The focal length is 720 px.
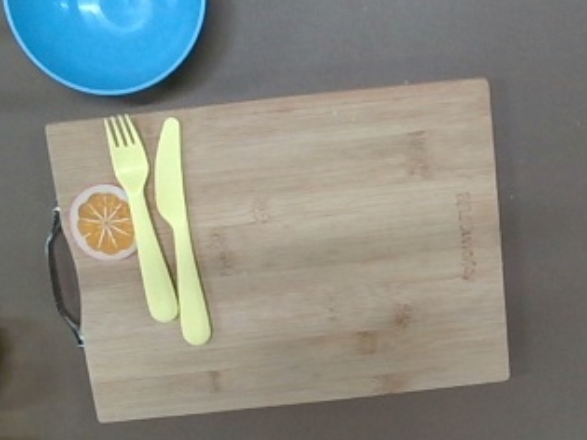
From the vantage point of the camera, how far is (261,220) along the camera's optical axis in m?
0.55

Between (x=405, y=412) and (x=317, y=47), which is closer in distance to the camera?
(x=317, y=47)

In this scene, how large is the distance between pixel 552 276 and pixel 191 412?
1.002 ft

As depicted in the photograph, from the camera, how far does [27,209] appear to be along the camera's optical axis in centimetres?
57.4

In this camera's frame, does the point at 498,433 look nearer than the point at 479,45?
No

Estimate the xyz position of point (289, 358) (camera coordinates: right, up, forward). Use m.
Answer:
(-0.002, -0.108, 0.568)

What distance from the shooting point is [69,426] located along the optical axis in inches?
23.74

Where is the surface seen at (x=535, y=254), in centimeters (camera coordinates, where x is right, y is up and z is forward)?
(19.1, -2.7, 55.4)

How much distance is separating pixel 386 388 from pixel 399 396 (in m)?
0.02

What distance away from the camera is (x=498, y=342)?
556 mm

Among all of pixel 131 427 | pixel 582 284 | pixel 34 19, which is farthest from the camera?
pixel 131 427

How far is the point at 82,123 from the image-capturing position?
54.4 cm

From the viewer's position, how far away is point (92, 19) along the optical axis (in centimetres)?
53.0

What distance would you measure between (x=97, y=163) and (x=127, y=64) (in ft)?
0.25

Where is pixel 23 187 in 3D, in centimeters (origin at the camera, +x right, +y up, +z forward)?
(-20.5, 2.5, 57.1)

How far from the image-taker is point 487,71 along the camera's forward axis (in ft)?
1.75

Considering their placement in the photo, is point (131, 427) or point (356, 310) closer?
point (356, 310)

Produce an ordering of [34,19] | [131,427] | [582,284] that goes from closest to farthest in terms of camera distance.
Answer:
[34,19], [582,284], [131,427]

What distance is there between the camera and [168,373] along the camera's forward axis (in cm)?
57.7

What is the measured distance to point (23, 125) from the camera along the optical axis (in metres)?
0.56

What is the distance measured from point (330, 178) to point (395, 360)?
0.501 feet

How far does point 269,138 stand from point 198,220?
0.08 meters

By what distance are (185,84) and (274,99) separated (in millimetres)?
70
